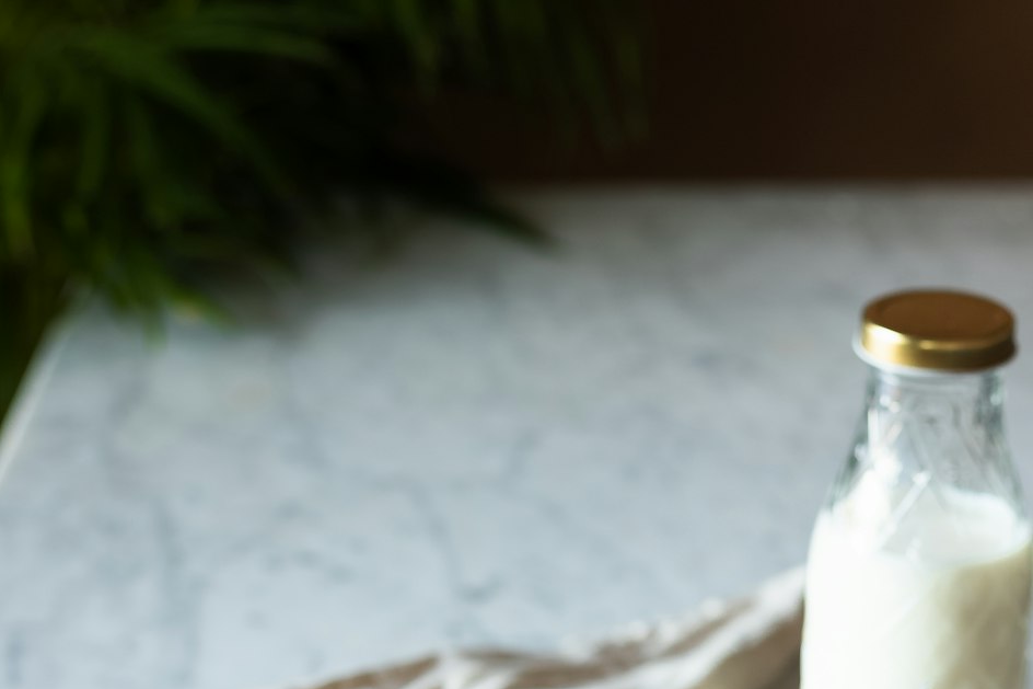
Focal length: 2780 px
Please tell me how long the gold bottle cap is.
1) 3.2 inches 2) 1.9 inches
2
If I'm looking through this camera, how far away is the gold bottle cap?
1) 102.0 inches 2) 58.7 inches 3) 33.8 inches
3
